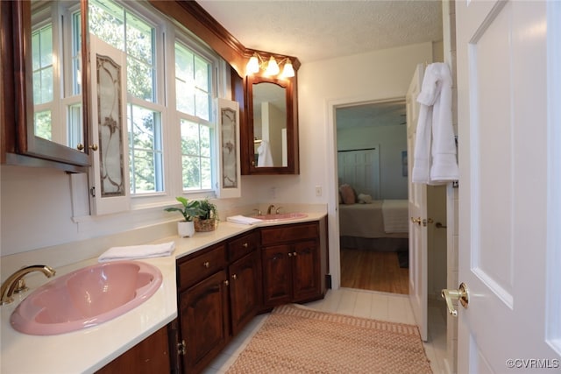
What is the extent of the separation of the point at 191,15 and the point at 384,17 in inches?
58.5

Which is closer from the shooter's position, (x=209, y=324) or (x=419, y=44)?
(x=209, y=324)

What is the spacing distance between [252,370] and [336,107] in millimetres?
2440

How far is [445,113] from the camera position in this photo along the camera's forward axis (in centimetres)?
129

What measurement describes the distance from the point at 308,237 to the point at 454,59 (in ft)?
5.43

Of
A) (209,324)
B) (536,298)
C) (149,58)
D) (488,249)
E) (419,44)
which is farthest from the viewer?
(419,44)

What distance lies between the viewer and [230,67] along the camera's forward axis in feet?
8.07

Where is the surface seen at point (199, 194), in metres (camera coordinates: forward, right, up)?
(2.12, -0.72, -0.06)

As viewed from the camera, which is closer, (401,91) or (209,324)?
(209,324)

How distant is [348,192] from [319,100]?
263cm

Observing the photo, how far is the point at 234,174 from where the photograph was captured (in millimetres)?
2340

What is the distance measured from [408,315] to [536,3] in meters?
2.33

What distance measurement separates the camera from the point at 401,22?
6.44ft

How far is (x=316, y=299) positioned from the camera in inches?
92.0

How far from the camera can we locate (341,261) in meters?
3.53

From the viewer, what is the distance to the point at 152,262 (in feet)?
3.72

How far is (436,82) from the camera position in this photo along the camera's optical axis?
4.26ft

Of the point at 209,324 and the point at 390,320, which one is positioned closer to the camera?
the point at 209,324

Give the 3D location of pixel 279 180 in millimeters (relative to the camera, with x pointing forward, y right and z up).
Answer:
(2818, -15, 72)

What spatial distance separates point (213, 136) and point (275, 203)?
1049 millimetres

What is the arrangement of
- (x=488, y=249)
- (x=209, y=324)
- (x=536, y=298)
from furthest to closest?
(x=209, y=324)
(x=488, y=249)
(x=536, y=298)

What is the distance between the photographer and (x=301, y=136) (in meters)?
2.71

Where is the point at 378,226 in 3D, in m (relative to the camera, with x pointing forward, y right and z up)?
(3.98, 1.63, -0.66)
